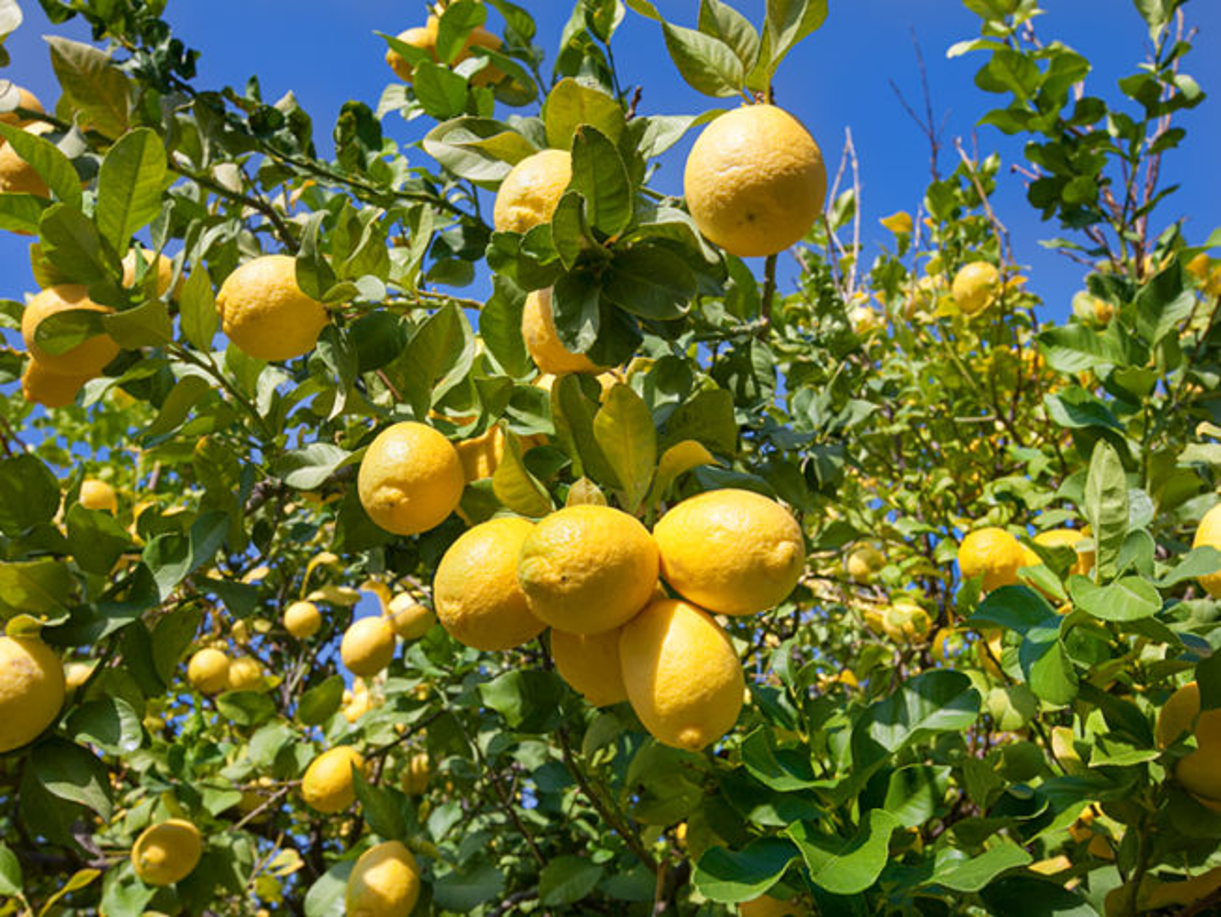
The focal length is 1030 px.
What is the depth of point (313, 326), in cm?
68.9
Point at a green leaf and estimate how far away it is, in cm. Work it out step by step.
Position in the image: (1105, 504)
Edges: (1103, 440), (1107, 575)
Size in pixels = sqrt((1107 - 1103)**2 + (575 - 440)**2) = 135 px
Real size ~ 8.3 cm
Distance = focal length * real size / size in pixels = 1030 * 8.3 / 135 = 63.3 cm
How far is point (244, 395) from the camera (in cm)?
82.7
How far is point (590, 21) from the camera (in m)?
0.845
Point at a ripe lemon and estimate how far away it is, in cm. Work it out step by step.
Position in the image: (680, 674)
Edges: (654, 603), (708, 743)
Size in pixels = sqrt((708 - 654)**2 + (743 - 603)**2) = 150 px
Real size ~ 7.7 cm
Distance = focal length * real size / size in pixels = 1030 * 7.7 / 150 = 52.9 cm
